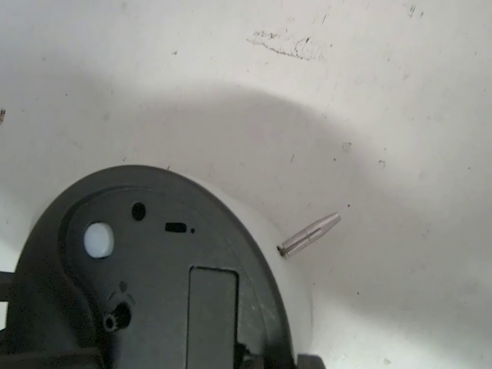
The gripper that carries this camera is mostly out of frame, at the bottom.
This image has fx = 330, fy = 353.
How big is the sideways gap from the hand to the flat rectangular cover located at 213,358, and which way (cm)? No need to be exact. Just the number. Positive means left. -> +1
